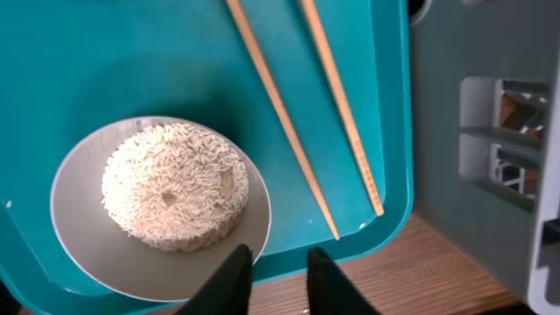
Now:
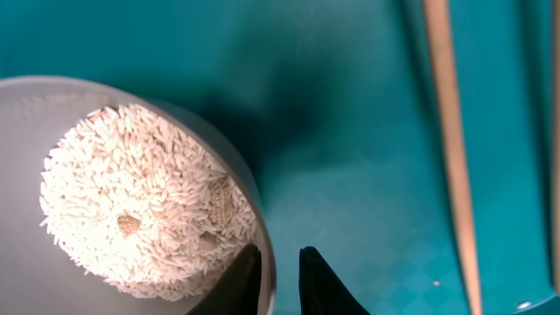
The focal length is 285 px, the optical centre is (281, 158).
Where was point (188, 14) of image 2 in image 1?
[127, 77]
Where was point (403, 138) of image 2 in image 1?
[270, 136]
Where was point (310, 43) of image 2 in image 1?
[205, 88]
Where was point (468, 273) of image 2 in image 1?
[323, 210]
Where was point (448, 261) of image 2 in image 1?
[313, 206]
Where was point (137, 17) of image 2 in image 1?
[94, 81]
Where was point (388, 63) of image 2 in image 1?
[252, 95]
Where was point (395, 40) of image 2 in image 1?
[254, 83]
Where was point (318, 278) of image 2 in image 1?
on the gripper
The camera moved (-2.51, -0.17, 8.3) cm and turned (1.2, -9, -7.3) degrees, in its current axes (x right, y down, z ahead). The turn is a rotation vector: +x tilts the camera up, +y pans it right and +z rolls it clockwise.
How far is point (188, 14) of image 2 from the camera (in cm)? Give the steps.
In image 1: (127, 77)
Lens distortion: small
Corrected for the turn = (127, 77) rotated by (-1.2, 9, 7.3) degrees = (191, 74)
Shift in y = 74 − 14 = 60 px
Pixels from centre = 74 − 158 = -84 px
Depth = (focal length × move down − pixels from centre × move ahead) ÷ shift = (285 × (-0.17) − (-84) × 8.3) ÷ 60 = (-48.45 − (-697.2)) ÷ 60 = 648.75 ÷ 60 = 10.8 cm
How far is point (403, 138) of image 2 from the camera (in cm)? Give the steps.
In image 1: (270, 136)
Lens distortion: small
Corrected for the turn = (270, 136) rotated by (-1.2, 9, 7.3) degrees = (317, 143)
Shift in x = 317 − 403 = -86 px
Pixels from centre = 317 − 281 = 36 px
Depth = (focal length × move right − pixels from centre × move ahead) ÷ shift = (285 × (-2.51) − 36 × 8.3) ÷ (-86) = (-715.35 − 298.8) ÷ (-86) = -1014.15 ÷ (-86) = 11.8 cm
